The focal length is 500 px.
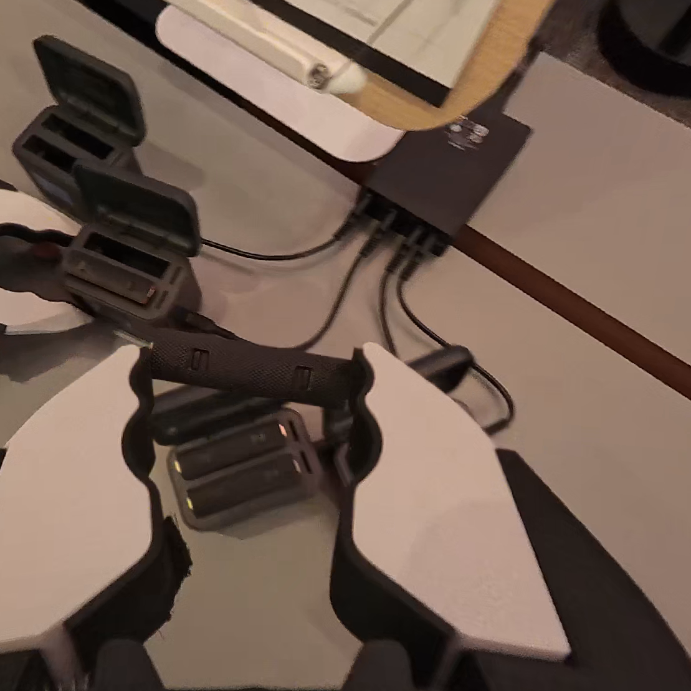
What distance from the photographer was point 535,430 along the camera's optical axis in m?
0.328

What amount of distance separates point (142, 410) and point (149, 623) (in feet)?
0.132

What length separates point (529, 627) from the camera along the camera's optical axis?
6.6cm

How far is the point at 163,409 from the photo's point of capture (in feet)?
0.708

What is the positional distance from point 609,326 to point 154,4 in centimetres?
42.7

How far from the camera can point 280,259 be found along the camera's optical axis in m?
0.334

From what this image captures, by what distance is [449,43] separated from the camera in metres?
0.250

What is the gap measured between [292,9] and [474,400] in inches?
9.46

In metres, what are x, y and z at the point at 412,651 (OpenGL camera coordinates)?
(0.008, -0.041, -0.066)

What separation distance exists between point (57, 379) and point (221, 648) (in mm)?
196

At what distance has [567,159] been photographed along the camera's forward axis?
0.400 metres

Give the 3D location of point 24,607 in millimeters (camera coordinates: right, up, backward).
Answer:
(-42, -34, -56)

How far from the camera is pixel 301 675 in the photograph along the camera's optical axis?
263 mm

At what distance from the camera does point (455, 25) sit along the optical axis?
24.6 centimetres

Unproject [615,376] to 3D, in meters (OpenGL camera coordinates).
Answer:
(0.159, -0.022, -0.346)

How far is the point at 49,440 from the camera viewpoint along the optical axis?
3.27 inches

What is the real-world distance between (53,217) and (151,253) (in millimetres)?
73
